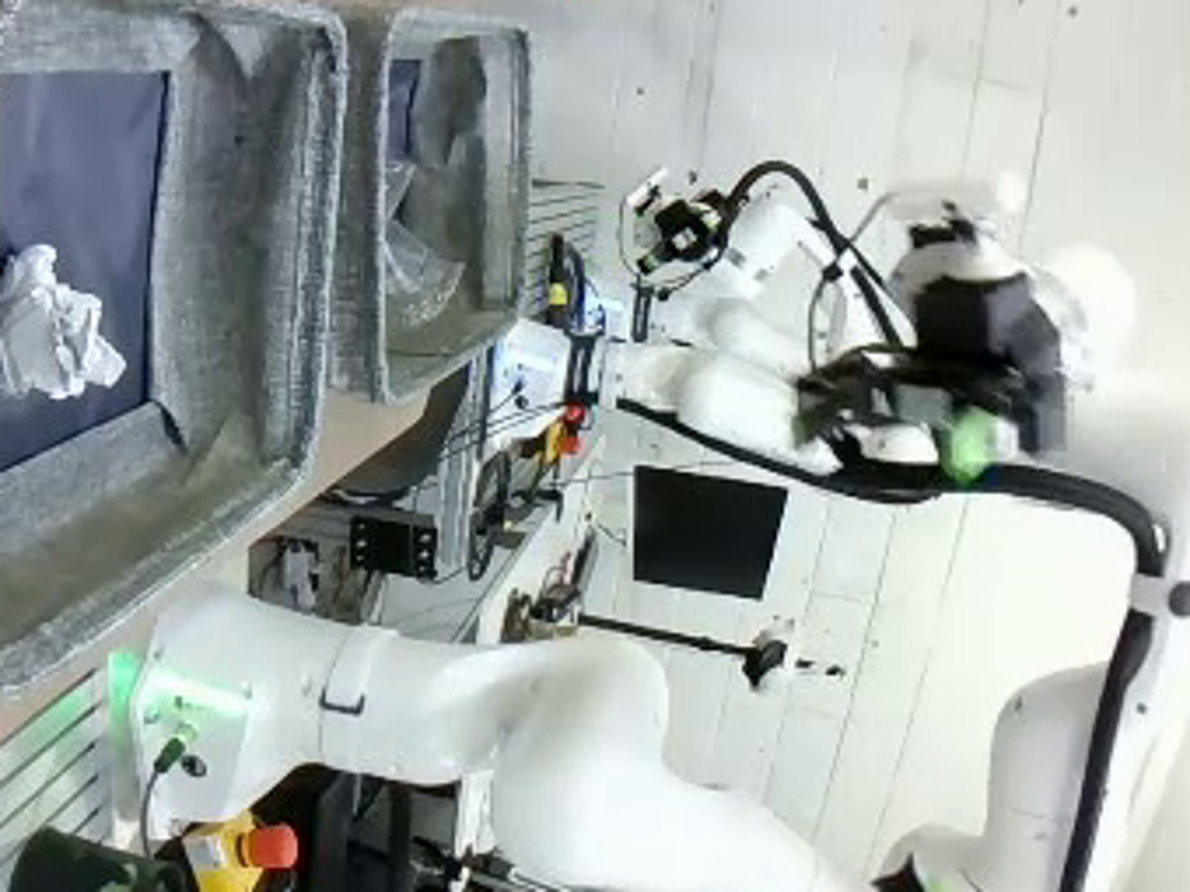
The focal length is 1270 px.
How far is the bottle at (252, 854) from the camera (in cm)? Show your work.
Actual size ~ 9.1 cm
Opposite edges: (198, 876), (296, 838)
Apparent size = sqrt((296 - 198)**2 + (876 - 838)**2) = 105 px
Depth = focal length * actual size / apparent size = 1270 * 9.1 / 105 = 110.1 cm
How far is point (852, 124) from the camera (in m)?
3.14
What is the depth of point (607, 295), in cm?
235.0
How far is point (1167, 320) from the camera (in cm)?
306.3
